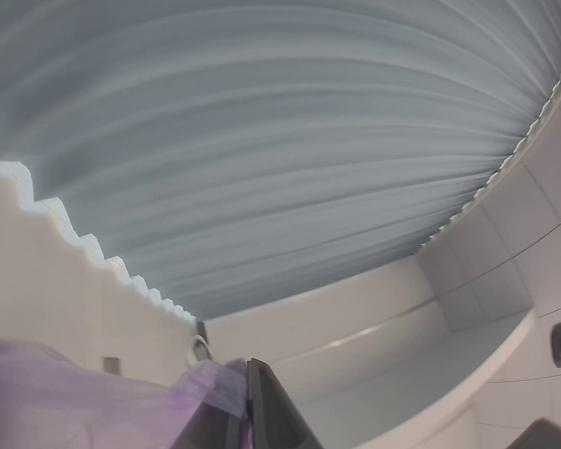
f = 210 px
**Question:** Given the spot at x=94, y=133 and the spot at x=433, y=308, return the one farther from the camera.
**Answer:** spot at x=433, y=308

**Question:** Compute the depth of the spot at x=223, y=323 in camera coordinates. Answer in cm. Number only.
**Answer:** 183.6

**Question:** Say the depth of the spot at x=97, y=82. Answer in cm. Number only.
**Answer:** 29.2

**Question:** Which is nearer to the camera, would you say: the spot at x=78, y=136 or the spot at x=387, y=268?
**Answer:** spot at x=78, y=136

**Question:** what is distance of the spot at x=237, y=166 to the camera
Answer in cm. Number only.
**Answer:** 65.9

